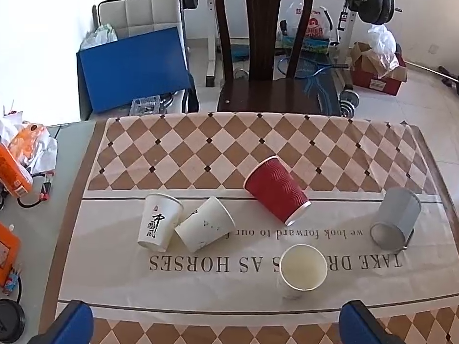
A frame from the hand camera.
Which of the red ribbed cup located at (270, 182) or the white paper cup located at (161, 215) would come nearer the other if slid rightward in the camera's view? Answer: The white paper cup
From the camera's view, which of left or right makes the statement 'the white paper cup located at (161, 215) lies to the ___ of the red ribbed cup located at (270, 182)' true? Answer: Left
